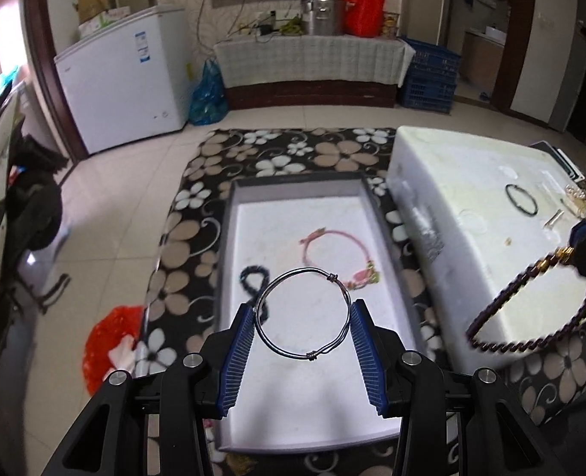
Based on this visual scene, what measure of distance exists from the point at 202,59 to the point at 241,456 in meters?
2.129

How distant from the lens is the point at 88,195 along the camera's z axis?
113.2cm

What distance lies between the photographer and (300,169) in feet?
1.281

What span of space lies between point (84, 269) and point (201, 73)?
1530mm

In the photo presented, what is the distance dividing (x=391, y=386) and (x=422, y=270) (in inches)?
9.06

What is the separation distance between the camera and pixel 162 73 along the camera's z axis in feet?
3.670

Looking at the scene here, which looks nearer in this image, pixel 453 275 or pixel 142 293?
pixel 453 275

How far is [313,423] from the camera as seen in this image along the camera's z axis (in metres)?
0.177

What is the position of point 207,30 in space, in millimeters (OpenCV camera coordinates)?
(-631, -1485, 1378)

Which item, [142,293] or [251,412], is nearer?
[251,412]

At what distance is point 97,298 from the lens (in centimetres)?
73.0

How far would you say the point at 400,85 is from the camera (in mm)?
1391

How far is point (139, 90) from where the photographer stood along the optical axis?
1161 mm

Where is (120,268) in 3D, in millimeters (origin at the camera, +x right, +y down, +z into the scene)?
(-637, 107, 814)

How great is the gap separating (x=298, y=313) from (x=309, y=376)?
2.45 inches

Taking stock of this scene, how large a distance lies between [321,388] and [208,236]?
0.216 m

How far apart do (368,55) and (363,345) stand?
1.686 metres

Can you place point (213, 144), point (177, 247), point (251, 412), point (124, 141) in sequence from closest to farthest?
point (251, 412) < point (177, 247) < point (213, 144) < point (124, 141)

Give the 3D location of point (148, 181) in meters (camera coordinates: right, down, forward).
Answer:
(-0.709, -0.279, 1.138)

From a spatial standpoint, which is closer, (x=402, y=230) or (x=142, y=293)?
(x=402, y=230)

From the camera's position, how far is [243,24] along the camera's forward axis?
1368mm

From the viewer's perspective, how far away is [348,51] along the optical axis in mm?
1252

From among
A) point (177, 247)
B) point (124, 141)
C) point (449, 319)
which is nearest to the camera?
point (449, 319)
